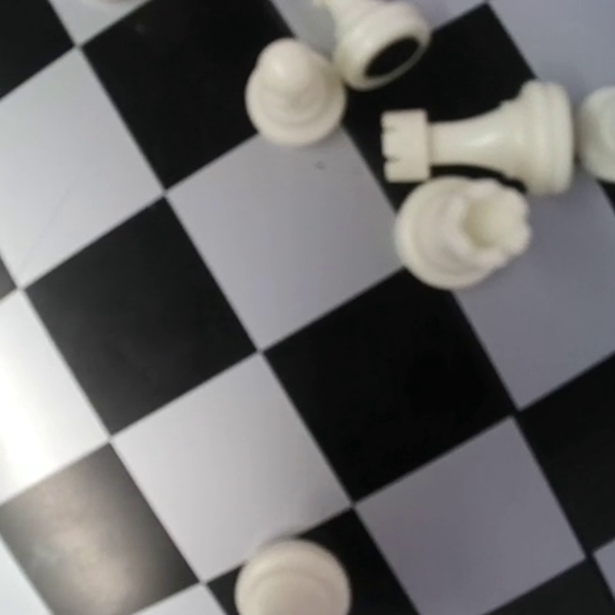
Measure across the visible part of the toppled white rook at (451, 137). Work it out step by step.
True size ~ 2.8 cm
Opposite edges: (381, 137), (573, 137)
Apparent size = 573 - 381 = 192 px
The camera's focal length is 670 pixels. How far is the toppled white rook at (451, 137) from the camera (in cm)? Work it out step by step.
Depth = focal length * true size / apparent size = 670 * 2.8 / 192 = 9.8 cm
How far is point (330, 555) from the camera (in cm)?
11.2
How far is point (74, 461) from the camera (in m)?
0.119
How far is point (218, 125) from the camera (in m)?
0.111
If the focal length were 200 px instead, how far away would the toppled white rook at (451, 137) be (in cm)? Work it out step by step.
Depth = focal length * true size / apparent size = 200 * 2.8 / 192 = 2.9 cm
